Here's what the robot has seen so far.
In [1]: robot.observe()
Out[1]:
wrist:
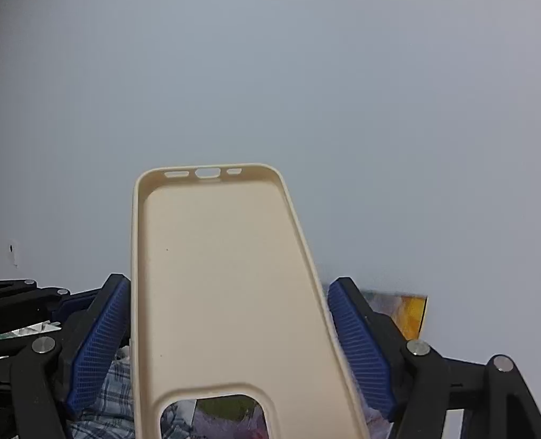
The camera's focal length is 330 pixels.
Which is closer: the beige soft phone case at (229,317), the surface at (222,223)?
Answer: The beige soft phone case at (229,317)
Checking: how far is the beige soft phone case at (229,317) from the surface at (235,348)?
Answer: Roughly 1.2cm
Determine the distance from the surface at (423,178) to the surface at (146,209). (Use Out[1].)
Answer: Roughly 36.4cm
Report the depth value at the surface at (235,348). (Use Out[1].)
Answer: Roughly 10.9cm
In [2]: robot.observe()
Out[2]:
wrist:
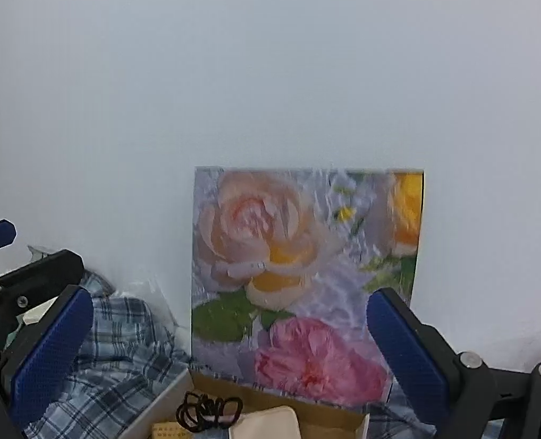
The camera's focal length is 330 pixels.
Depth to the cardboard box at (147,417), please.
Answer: Roughly 31.3cm
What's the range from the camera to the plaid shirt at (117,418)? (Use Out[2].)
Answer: Roughly 33.5cm
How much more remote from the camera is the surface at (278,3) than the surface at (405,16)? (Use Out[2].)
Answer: Roughly 4.5cm
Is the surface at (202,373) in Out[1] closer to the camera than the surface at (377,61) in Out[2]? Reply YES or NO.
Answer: YES
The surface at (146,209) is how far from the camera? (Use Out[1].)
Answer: Roughly 13.9cm
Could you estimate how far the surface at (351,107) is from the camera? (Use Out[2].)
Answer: Roughly 34.7cm
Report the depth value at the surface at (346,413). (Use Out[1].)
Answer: Roughly 9.9cm
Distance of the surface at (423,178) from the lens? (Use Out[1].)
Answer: Roughly 39.3cm
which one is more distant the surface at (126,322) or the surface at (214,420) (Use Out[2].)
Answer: The surface at (126,322)
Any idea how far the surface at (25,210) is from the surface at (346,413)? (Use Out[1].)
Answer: Roughly 105.5cm
